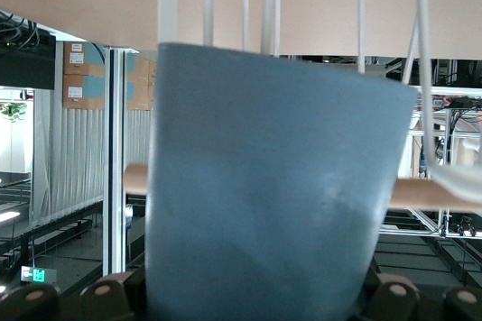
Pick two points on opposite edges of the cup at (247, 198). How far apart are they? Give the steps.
True size ≈ 6.5 cm
Edges: (148, 190), (386, 210)
Size in pixels = √((386 − 148)² + (210 − 190)²) = 239 px
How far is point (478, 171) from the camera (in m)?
0.113
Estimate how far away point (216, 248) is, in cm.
8.6
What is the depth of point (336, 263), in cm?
9.3
